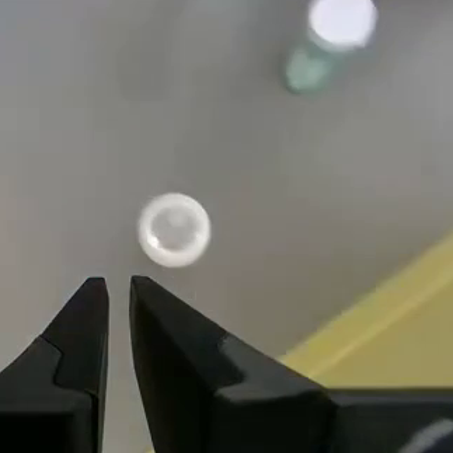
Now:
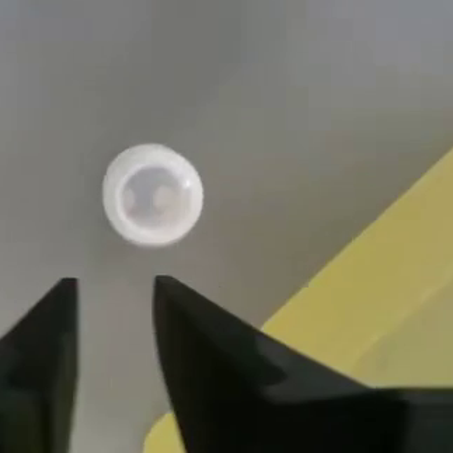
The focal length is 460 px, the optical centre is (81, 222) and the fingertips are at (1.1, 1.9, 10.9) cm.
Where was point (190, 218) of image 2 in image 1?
[199, 249]
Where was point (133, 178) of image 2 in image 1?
[161, 214]
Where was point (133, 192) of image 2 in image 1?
[160, 224]
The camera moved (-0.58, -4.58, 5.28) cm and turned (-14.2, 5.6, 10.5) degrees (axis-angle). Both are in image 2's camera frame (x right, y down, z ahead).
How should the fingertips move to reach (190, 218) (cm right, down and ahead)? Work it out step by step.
In image 1: (199, 249)
Lens distortion: small
Corrected for the turn = (199, 249) rotated by (14.2, -5.6, -10.5) degrees = (147, 117)
Disparity in y = 117 - 218 = -101 px
Pixels from centre = 117 - 222 = -105 px
Depth = (focal length * move down - pixels from centre * move ahead) / disparity = (460 * (-4.58) - (-105) * 5.28) / (-101) = (-2106.8 - (-554.4)) / (-101) = -1552.4 / (-101) = 15.4 cm
Right of the camera = (x - centre x) * depth / focal length = (190 - 81) * 15.4 / 460 = 3.6 cm
Down from the camera = (y - centre y) * depth / focal length = (218 - 222) * 15.4 / 460 = -0.1 cm
Offset = (right, down, depth) - fingertips = (3.6, -0.1, 15.4) - (1.1, 1.9, 10.9) = (2.5, -2.0, 4.5) cm
Between the fingers? no
